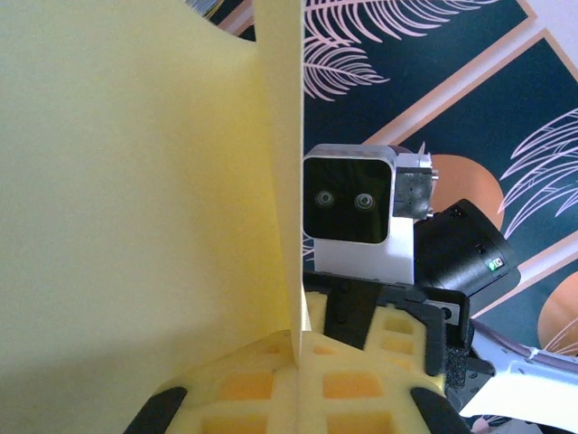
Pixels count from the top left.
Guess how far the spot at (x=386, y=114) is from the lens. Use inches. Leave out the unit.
25.9

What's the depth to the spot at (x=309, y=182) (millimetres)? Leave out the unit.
173

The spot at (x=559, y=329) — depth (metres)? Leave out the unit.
0.655

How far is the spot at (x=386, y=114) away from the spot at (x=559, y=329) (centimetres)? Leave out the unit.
51.1

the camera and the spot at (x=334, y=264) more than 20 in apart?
No

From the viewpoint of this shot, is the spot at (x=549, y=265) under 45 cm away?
No

